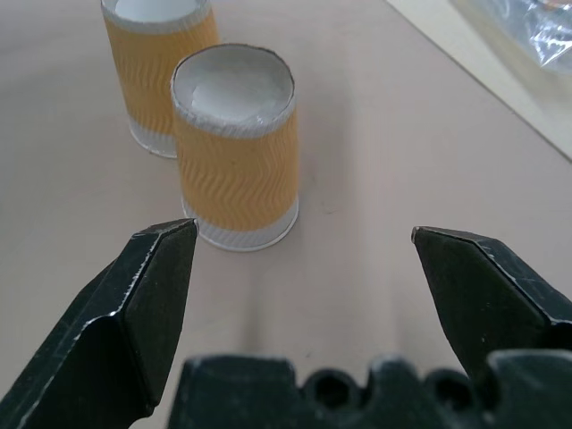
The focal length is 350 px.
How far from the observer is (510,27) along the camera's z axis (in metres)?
0.322

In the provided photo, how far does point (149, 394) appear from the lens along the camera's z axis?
0.065 meters

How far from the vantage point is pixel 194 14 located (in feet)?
0.597

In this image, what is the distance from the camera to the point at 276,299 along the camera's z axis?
0.639 ft

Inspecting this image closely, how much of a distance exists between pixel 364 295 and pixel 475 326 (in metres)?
0.129

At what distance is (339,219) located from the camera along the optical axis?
22.7cm

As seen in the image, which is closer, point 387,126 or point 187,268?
point 187,268

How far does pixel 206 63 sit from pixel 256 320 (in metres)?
0.130

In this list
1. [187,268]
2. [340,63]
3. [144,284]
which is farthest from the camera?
[340,63]

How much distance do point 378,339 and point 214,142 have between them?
0.130m

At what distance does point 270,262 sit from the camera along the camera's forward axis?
20.7 centimetres

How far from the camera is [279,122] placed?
155 millimetres

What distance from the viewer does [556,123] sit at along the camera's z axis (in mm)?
291

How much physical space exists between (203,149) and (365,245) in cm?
11.5

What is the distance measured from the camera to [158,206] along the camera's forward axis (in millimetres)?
221

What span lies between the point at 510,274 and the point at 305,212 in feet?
0.539

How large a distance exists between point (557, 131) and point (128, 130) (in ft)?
1.101

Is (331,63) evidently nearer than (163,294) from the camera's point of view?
No

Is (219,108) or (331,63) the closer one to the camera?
(219,108)

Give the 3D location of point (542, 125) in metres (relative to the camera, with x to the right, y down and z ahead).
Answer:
(0.214, -0.072, 0.288)

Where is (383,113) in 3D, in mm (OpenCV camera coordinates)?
(82, -80, 283)

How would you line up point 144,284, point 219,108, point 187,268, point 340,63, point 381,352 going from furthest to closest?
point 340,63
point 381,352
point 219,108
point 187,268
point 144,284

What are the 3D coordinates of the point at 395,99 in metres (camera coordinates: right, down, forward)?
(0.095, -0.095, 0.295)
